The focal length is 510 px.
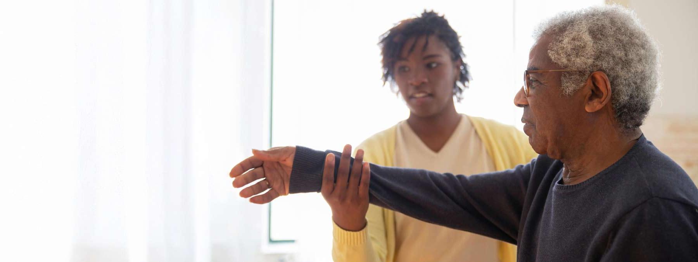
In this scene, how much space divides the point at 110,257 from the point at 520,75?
1.94 metres

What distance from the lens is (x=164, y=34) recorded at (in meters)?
2.09

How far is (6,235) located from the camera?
6.40 feet

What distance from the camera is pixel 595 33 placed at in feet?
3.08

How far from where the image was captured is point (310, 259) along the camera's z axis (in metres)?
2.20

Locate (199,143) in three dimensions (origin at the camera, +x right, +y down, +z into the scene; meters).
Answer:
(-0.63, 0.05, 2.14)

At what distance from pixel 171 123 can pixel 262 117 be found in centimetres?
37

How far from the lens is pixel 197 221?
2141 millimetres

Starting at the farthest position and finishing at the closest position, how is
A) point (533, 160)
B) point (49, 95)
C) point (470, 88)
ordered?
point (470, 88) > point (49, 95) > point (533, 160)

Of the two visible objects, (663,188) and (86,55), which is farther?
(86,55)

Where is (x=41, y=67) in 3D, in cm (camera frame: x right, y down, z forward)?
(-118, -25, 197)

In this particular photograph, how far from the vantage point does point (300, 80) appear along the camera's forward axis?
225cm

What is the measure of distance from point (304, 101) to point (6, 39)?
1.17 meters

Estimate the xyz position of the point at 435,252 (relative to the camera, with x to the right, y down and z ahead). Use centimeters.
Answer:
(25, 35, 149)

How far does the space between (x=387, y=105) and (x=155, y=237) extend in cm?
113

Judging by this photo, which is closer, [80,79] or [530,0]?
[80,79]

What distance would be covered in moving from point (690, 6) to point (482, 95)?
972 mm

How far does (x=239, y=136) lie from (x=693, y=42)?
2031mm

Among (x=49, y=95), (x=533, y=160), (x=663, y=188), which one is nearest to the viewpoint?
(x=663, y=188)

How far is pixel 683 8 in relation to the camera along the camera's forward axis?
225 cm

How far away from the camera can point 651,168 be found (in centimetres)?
85

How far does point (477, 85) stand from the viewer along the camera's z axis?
2.37 m
